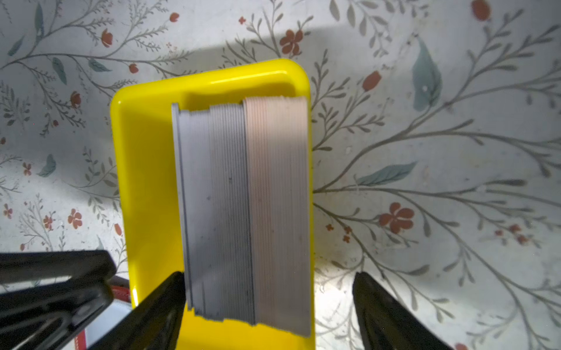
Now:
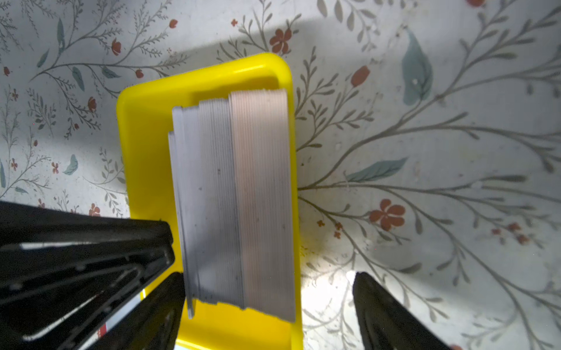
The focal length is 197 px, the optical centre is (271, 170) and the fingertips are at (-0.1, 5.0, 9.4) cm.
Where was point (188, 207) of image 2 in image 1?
[194, 217]
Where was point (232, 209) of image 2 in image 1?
[244, 220]
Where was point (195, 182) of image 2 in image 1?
[203, 191]
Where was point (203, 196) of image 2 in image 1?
[211, 206]
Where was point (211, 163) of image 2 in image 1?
[222, 171]
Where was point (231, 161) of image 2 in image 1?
[244, 169]
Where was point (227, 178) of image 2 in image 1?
[239, 187]
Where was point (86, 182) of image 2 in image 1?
[66, 185]
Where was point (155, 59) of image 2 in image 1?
[152, 53]
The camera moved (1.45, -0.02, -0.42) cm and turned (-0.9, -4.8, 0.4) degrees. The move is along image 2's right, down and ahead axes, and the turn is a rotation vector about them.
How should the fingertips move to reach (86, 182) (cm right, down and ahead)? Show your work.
Same point in image 1: (66, 185)
Lens distortion: small
With the camera's turn undone = (66, 185) rotated by (0.9, 4.8, -0.4) degrees = (98, 182)
Disparity in x = 98 − 86 = 12 px
Pixels from centre = 98 − 271 = -173 px
Depth = (focal length × move right − pixels from centre × move ahead) ÷ disparity = (197 × 1.45 − (-173) × (-0.42)) ÷ 12 = (285.65 − 72.66) ÷ 12 = 212.99 ÷ 12 = 17.7 cm
Right of the camera = (x − centre x) × depth ÷ focal length = (86 − 271) × 17.7 ÷ 197 = -16.6 cm
Down from the camera = (y − centre y) × depth ÷ focal length = (182 − 170) × 17.7 ÷ 197 = 1.1 cm
Offset = (right, down, depth) − fingertips = (-16.6, 1.1, 17.7) − (-0.1, 5.0, 9.4) = (-16.5, -3.9, 8.3) cm
Between the fingers? no
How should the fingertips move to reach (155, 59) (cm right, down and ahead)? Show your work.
Same point in image 1: (152, 53)
Lens distortion: small
With the camera's turn undone = (152, 53) rotated by (0.9, 4.8, -0.4) degrees = (172, 55)
Disparity in x = 172 − 155 = 17 px
Pixels from centre = 172 − 271 = -99 px
Depth = (focal length × move right − pixels from centre × move ahead) ÷ disparity = (197 × 1.45 − (-99) × (-0.42)) ÷ 17 = (285.65 − 41.58) ÷ 17 = 244.07 ÷ 17 = 14.4 cm
Right of the camera ≈ -8.5 cm
Down from the camera ≈ -7.7 cm
Offset = (right, down, depth) − fingertips = (-8.5, -7.7, 14.4) − (-0.1, 5.0, 9.4) = (-8.4, -12.7, 5.0) cm
Between the fingers? no
